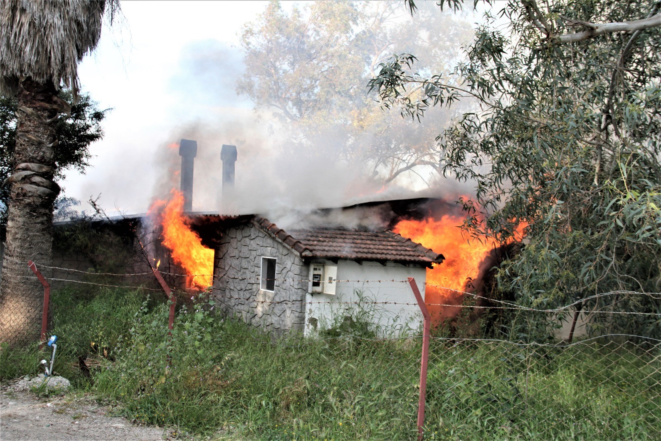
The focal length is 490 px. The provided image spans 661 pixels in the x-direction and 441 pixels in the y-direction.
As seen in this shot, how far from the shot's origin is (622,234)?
563cm

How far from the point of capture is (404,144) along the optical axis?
898 inches

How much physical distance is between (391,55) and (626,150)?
64.3 ft

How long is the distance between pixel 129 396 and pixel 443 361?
3.80 metres

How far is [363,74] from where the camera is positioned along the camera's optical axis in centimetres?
2453

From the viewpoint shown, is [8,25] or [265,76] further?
[265,76]

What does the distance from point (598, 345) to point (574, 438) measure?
565 cm

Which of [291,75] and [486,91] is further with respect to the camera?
[291,75]

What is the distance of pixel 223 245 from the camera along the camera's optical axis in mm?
12320

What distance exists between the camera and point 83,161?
13422 mm

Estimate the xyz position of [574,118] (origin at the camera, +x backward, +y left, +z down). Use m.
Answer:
(-6.06, -3.01, -1.26)

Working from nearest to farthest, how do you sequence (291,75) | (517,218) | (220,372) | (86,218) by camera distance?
(220,372) → (517,218) → (86,218) → (291,75)

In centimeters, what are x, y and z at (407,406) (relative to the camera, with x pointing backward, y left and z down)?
(-522, -82, 197)

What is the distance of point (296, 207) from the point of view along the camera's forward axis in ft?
36.7

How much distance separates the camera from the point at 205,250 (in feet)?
44.1

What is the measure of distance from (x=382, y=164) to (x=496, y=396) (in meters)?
18.6

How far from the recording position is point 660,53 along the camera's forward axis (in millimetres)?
6934

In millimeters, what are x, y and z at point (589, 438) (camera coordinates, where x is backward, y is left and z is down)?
(-4773, -2513, 2112)

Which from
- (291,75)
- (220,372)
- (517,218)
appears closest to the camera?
(220,372)

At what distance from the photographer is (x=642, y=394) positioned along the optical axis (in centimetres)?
630

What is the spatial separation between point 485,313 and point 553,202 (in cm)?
546

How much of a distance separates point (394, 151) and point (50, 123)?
16.6 meters

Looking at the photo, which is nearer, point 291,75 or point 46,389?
point 46,389
